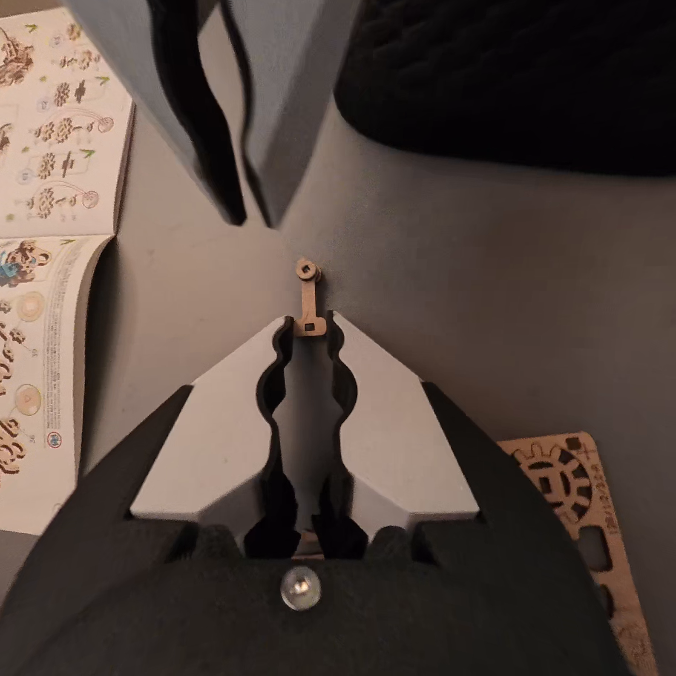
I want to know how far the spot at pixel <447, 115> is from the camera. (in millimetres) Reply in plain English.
The spot at pixel <447, 115> sits 151 mm from the camera.
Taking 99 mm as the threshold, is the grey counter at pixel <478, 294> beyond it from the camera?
yes
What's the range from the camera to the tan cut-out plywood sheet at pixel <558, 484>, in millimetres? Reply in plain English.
The tan cut-out plywood sheet at pixel <558, 484> lies at roughly 133 mm from the camera.
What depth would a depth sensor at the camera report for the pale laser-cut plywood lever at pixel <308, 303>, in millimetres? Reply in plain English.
From the viewpoint of this photo, the pale laser-cut plywood lever at pixel <308, 303> is 151 mm away.
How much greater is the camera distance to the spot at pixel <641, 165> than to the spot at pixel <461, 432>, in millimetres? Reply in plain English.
The depth of the spot at pixel <641, 165> exceeds that of the spot at pixel <461, 432> by 68 mm.
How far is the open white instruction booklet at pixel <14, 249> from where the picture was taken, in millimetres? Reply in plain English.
In this image, the depth of the open white instruction booklet at pixel <14, 249> is roughly 171 mm.
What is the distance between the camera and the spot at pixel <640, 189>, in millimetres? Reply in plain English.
In camera coordinates, the spot at pixel <640, 189> has a depth of 154 mm.
